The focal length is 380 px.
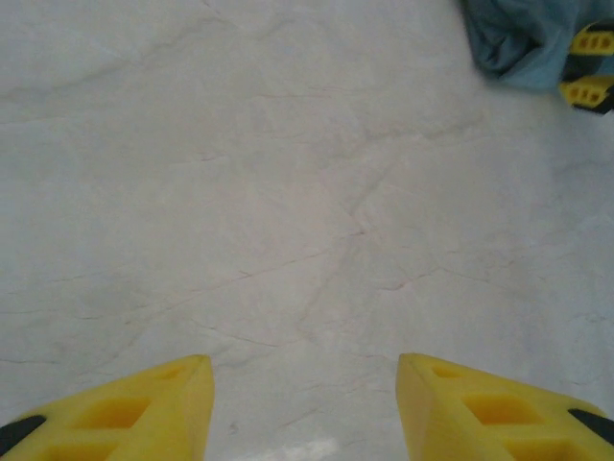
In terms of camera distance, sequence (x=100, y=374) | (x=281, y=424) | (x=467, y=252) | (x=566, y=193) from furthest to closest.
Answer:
1. (x=566, y=193)
2. (x=467, y=252)
3. (x=281, y=424)
4. (x=100, y=374)

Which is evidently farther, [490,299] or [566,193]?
[566,193]

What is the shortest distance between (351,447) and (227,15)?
31.4 centimetres

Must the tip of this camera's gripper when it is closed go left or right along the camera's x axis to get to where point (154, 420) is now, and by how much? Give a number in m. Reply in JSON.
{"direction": "left", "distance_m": 0.025}

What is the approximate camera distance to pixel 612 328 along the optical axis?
41.9 centimetres

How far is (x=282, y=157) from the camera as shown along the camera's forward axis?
26.9 cm

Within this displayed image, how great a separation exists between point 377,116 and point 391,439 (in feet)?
0.822

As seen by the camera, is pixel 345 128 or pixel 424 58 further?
pixel 424 58

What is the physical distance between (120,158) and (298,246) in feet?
0.410

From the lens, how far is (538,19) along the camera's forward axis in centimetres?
34.4

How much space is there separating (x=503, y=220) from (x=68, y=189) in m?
0.362

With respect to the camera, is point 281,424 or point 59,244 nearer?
point 59,244

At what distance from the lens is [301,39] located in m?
0.292

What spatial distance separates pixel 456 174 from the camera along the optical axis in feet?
1.132

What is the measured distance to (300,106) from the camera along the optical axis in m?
0.282

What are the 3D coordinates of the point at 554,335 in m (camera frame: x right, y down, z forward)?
(0.252, 0.104, 0.372)

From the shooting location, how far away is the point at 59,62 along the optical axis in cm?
21.4

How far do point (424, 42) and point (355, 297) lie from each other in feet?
0.827

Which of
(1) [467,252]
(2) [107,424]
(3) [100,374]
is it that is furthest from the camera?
(1) [467,252]

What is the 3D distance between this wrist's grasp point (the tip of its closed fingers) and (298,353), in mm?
165

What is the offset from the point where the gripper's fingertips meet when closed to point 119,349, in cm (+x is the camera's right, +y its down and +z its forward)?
(-10.1, 2.9, 11.3)

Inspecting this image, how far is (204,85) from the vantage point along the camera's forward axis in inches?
9.87

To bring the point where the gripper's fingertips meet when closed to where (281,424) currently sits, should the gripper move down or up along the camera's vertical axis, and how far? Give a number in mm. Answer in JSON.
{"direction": "down", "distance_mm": 87}

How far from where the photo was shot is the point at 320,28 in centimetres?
30.2

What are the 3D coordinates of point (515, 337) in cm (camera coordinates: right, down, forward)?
(19.9, 9.8, 34.7)

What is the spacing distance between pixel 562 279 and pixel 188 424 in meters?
0.436

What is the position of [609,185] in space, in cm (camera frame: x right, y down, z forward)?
(38.5, -5.7, 46.6)
